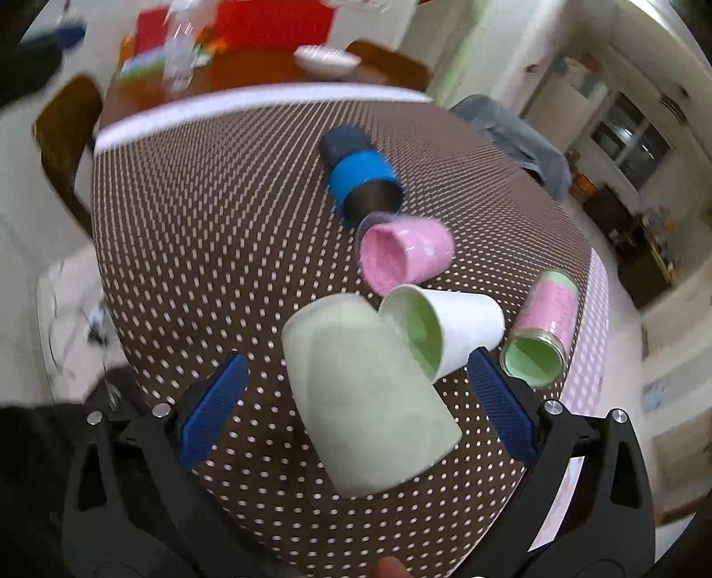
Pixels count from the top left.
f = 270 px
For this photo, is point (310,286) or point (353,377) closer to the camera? point (353,377)
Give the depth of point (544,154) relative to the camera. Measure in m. 0.715
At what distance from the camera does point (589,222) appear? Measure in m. 2.896
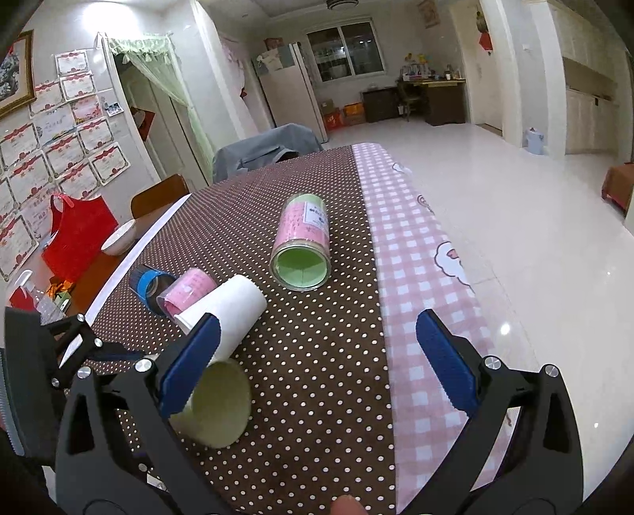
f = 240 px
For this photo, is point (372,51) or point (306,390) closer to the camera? point (306,390)
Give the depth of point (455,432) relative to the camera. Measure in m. 0.119
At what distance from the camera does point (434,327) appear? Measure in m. 0.092
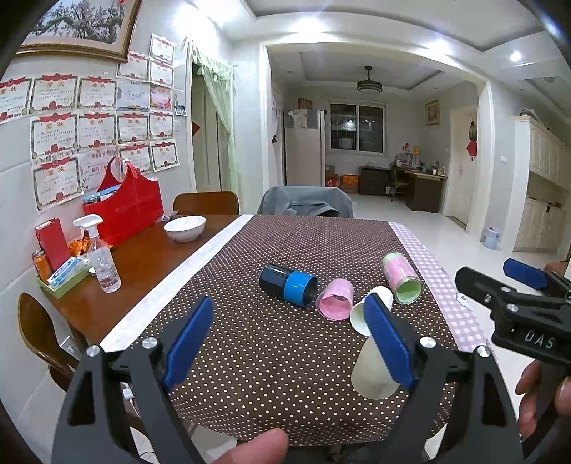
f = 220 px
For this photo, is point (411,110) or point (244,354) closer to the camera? point (244,354)
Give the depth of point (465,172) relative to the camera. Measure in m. 2.801
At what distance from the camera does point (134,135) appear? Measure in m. 0.936
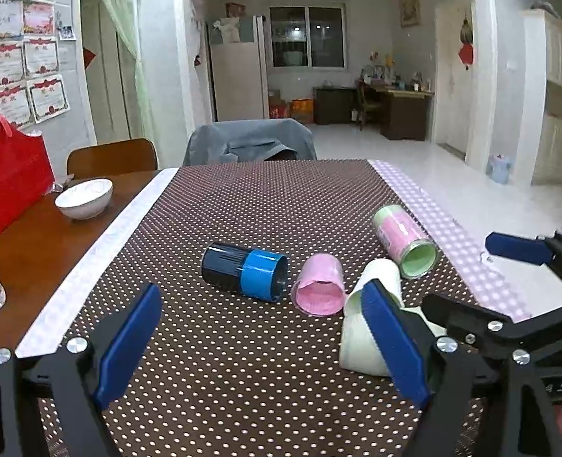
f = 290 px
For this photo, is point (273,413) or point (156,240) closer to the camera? point (273,413)
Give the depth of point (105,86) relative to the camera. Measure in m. 1.890
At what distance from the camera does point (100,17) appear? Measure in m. 1.560
